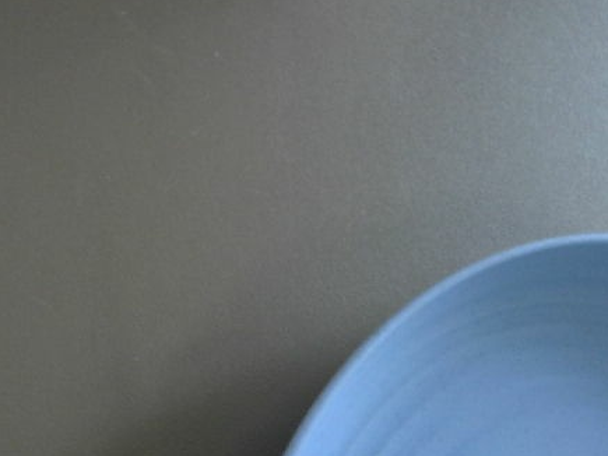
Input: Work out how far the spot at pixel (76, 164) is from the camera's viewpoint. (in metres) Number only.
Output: 0.163
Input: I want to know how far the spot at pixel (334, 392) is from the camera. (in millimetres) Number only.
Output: 159
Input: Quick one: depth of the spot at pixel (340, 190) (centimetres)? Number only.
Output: 18.6
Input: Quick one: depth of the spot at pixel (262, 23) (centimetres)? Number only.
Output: 19.0
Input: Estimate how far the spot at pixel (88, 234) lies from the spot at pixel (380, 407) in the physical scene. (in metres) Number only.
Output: 0.087
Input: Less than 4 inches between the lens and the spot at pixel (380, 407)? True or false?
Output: false
